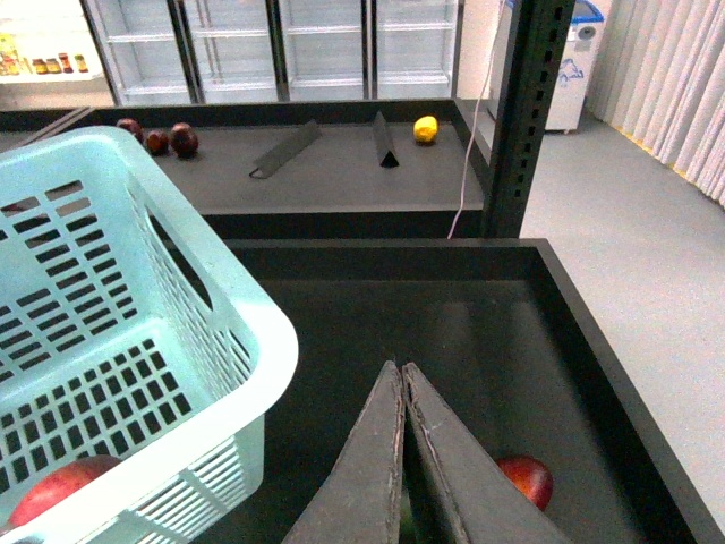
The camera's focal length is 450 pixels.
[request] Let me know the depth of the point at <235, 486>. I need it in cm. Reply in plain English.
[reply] The point at <235, 486> sits about 28.8 cm away.
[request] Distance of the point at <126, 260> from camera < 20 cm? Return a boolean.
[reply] false
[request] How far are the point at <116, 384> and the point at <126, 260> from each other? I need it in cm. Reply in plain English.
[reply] Best guess: 11.8 cm.
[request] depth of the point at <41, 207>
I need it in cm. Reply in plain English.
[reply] Approximately 33.3 cm.
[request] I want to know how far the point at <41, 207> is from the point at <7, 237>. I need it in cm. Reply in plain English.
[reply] About 3.5 cm.
